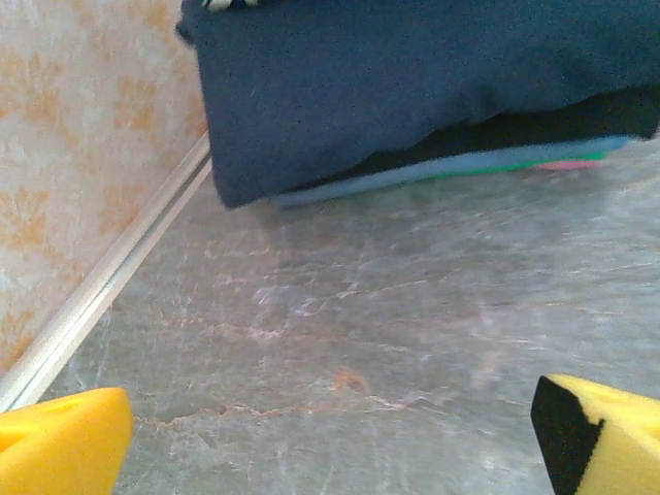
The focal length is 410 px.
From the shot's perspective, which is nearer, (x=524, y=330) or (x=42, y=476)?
(x=42, y=476)

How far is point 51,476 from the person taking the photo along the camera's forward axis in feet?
0.227

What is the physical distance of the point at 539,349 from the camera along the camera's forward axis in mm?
221

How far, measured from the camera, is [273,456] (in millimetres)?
205

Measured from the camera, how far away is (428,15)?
0.631 feet

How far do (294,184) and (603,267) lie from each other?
7.65 inches

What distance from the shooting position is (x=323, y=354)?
0.235 metres

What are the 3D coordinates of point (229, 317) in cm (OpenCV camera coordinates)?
(-6.1, 4.4, 25.8)

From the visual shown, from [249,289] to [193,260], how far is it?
52mm

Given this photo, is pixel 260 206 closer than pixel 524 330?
No

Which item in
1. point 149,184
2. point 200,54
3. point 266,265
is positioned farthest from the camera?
point 149,184

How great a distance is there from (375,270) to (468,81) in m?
0.125

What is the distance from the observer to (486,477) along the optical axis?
0.188 metres

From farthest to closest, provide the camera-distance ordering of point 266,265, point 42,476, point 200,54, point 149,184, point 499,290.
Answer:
1. point 149,184
2. point 266,265
3. point 499,290
4. point 200,54
5. point 42,476

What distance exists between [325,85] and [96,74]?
22.3cm

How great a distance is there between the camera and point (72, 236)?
12.96 inches

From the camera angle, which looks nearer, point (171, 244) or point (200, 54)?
point (200, 54)

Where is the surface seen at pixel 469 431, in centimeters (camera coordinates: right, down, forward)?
(7.2, 9.1, 20.1)

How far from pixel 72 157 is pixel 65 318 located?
12.5 cm

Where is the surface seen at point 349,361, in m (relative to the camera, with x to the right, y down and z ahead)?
(0.014, 0.064, 0.231)

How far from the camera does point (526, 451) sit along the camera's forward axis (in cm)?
19.2

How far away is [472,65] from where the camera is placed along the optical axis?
185mm

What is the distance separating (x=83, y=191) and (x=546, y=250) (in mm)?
349
